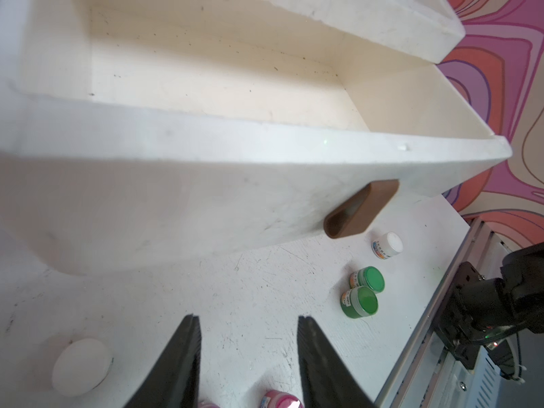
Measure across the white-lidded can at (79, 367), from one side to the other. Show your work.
True size ≈ 3.9 cm
Edge pixels: (63, 350), (97, 385)
Apparent size = √((97 - 63)² + (385 - 350)²) = 49 px
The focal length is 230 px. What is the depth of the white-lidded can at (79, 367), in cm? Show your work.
Distance = focal length × true size / apparent size = 230 × 3.9 / 49 = 18.3 cm
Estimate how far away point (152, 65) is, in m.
0.145
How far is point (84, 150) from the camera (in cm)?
4.3
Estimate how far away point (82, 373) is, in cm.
18.4
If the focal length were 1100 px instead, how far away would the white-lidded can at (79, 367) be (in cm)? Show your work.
Distance = focal length × true size / apparent size = 1100 × 3.9 / 49 = 87.6 cm
